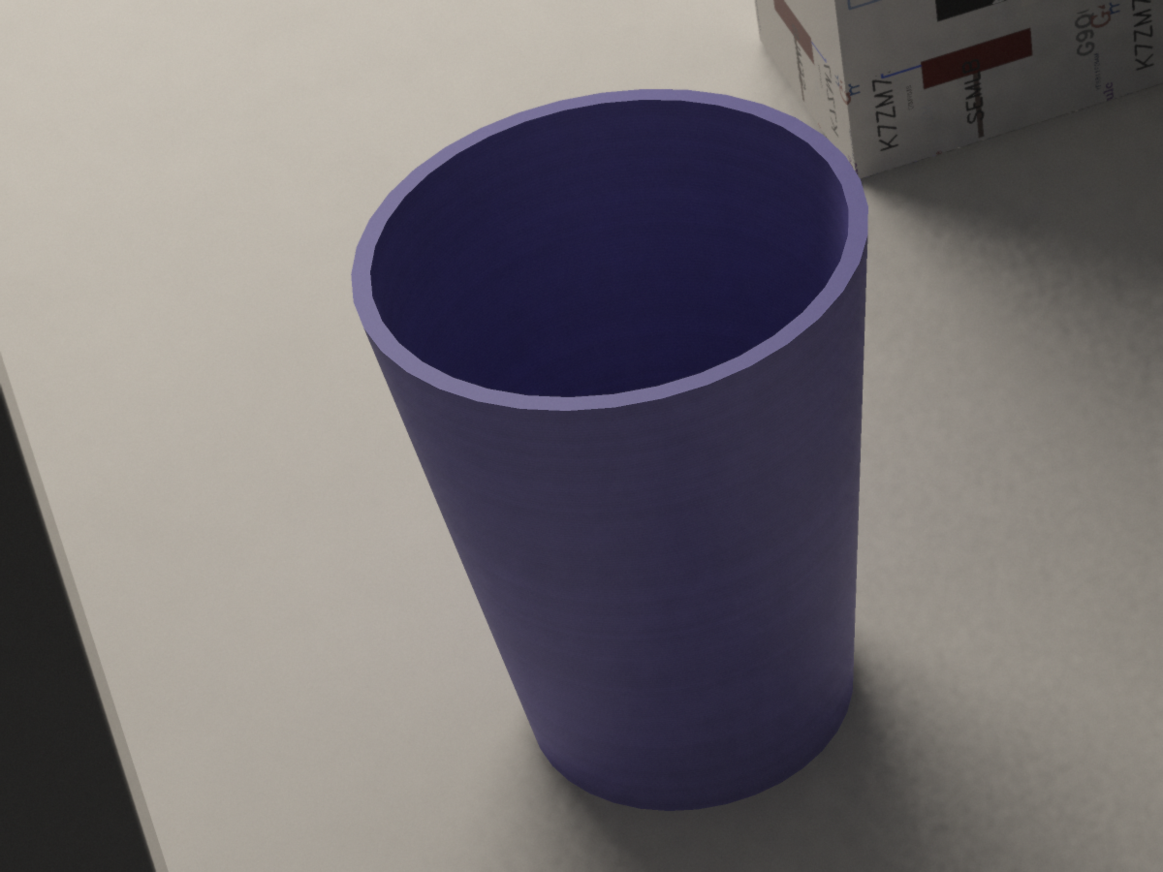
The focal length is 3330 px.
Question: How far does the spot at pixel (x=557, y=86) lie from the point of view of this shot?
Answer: 71.8 cm

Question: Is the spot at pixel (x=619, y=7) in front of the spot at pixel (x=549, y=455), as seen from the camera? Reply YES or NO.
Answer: NO

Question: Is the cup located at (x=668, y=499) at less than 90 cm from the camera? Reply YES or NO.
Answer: YES

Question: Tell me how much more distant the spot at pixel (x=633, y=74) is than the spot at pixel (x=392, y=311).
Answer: 19.6 cm

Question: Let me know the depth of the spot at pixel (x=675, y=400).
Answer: 48.0 cm

